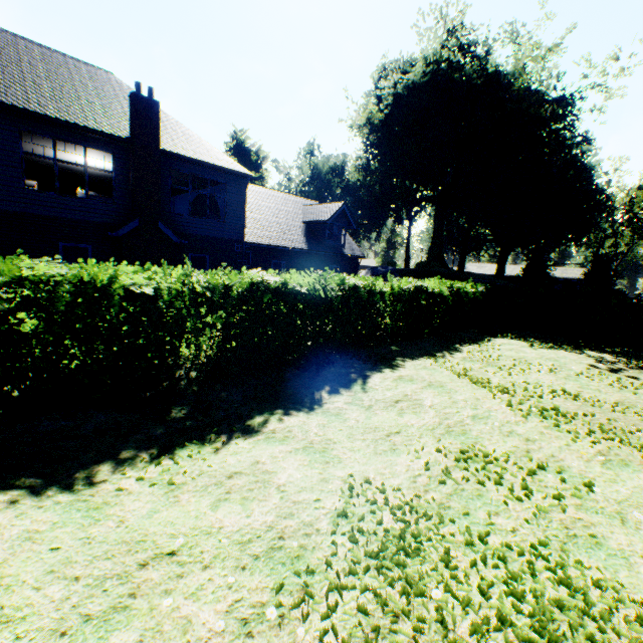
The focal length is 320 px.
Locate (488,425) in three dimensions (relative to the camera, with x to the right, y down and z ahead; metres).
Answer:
(3.22, 2.00, 6.20)

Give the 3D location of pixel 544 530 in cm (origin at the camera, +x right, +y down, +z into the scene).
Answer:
(259, 244, 374)

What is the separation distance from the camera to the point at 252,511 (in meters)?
3.72

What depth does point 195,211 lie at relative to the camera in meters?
23.2

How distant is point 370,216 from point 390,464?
2150 inches

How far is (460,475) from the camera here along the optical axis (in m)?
4.66

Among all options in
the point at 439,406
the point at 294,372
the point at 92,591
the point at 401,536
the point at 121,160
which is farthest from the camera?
the point at 121,160

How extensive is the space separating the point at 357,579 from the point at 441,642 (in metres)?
0.78

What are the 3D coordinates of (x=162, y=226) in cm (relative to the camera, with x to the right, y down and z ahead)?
(-705, -421, 1424)

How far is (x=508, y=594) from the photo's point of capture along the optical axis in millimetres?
2896

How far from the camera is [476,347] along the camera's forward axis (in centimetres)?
1195

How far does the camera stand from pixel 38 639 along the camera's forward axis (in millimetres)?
2334

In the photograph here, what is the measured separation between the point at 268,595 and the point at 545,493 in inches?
151

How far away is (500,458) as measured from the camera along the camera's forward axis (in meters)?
5.23

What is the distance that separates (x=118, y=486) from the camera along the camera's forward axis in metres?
4.05

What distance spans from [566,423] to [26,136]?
20.6 metres

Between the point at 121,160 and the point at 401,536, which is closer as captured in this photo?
the point at 401,536

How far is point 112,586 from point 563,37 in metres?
39.6

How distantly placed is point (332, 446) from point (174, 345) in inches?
148

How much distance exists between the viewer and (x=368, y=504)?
392 centimetres

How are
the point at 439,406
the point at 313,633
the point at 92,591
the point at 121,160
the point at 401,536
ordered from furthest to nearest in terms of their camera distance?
the point at 121,160 > the point at 439,406 > the point at 401,536 > the point at 92,591 > the point at 313,633

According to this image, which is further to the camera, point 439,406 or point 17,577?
point 439,406

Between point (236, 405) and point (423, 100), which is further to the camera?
point (423, 100)
